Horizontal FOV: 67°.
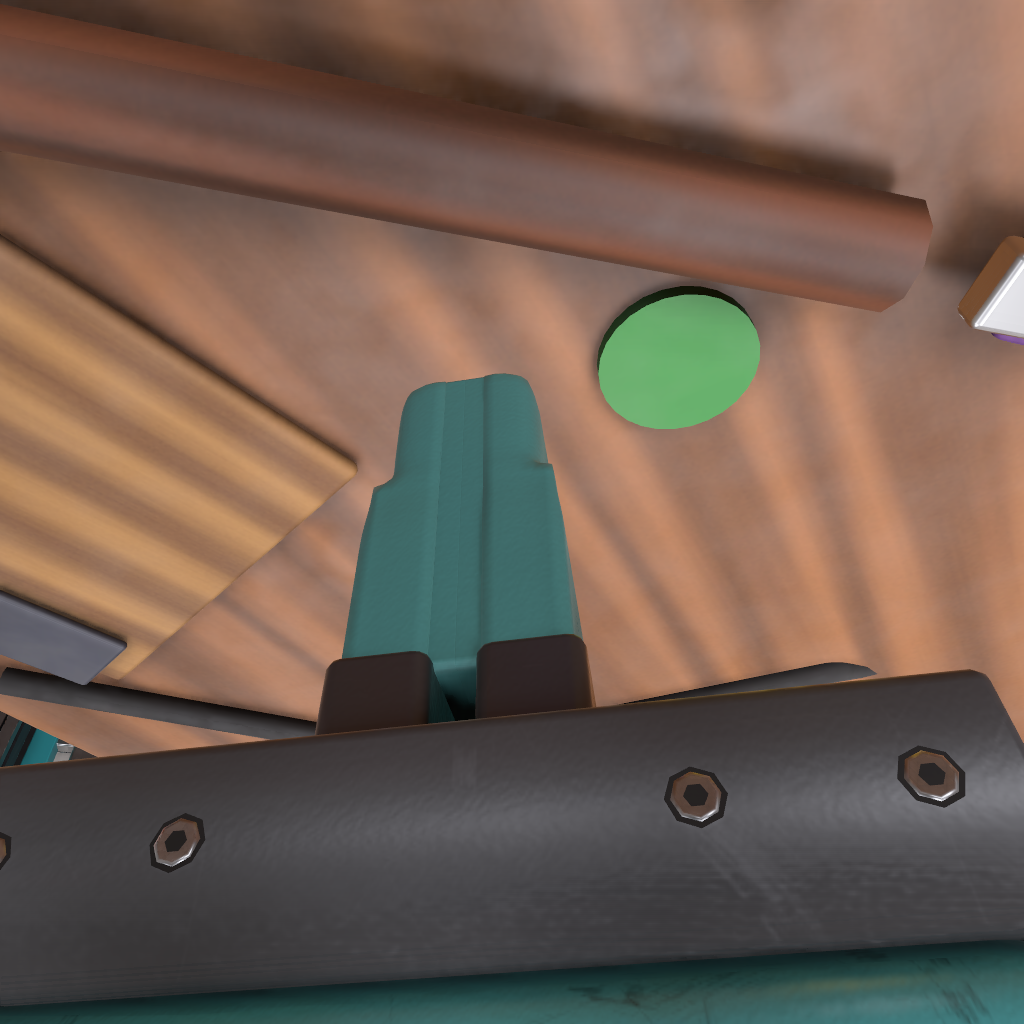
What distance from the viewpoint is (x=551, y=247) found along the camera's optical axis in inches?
8.94

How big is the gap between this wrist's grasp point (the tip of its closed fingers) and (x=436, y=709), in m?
0.06

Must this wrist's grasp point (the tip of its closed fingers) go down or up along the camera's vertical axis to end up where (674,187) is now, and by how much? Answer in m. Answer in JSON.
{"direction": "up", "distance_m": 0.083}

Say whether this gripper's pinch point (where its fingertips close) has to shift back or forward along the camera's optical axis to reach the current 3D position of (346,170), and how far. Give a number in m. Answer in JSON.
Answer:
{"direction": "forward", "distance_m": 0.074}

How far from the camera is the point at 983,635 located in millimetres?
426

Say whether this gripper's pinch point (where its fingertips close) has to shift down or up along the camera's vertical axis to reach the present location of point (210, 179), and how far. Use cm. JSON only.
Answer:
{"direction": "up", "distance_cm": 8.3}

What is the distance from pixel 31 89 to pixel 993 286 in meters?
0.28

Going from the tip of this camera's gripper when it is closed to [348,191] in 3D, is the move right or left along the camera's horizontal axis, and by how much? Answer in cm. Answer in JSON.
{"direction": "left", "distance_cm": 4.0}

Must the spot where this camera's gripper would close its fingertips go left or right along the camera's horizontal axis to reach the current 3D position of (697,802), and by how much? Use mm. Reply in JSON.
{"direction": "right", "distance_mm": 19}

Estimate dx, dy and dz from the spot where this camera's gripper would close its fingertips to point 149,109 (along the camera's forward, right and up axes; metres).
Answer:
(0.063, -0.088, 0.094)

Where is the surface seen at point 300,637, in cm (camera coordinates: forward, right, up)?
(41.4, -11.4, -6.8)

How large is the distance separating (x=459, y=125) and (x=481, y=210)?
0.86 inches

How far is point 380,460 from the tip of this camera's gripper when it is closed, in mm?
201

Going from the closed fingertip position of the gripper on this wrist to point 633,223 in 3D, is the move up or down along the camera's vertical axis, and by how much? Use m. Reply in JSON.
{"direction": "up", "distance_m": 0.074}

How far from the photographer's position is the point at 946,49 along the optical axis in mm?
219

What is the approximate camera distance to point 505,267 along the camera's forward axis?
0.26m

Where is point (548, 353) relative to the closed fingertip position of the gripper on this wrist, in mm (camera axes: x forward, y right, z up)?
(158, 18, 52)

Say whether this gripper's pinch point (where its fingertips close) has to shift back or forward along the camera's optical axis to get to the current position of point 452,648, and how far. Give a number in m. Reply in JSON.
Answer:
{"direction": "back", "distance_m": 0.048}

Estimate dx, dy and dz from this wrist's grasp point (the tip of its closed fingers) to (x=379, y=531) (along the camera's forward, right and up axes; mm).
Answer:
(-35, -13, -10)

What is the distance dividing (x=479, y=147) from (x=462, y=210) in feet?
0.06
